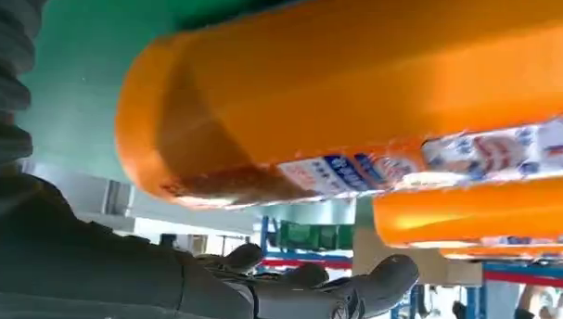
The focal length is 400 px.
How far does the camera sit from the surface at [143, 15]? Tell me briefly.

Looks like 17.0 cm.

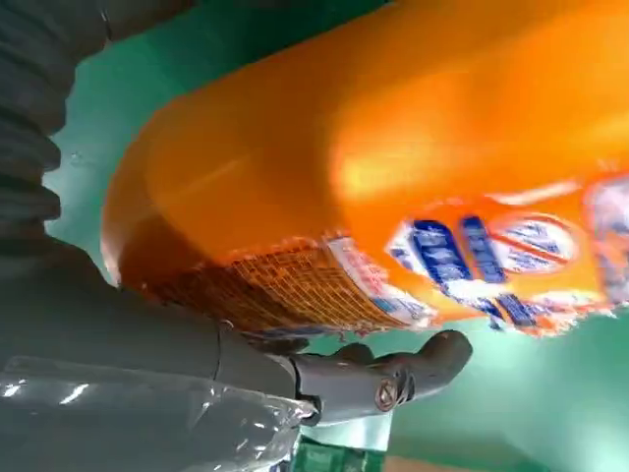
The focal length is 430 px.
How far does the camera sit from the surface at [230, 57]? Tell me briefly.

Looks like 13.3 cm.

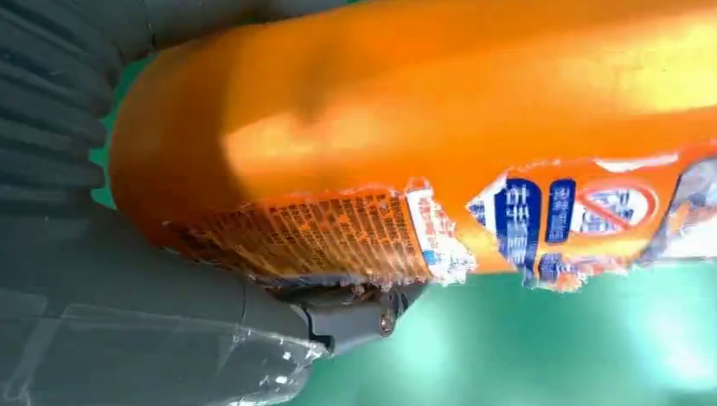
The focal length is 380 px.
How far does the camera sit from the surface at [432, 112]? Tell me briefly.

Looks like 7.5 cm.

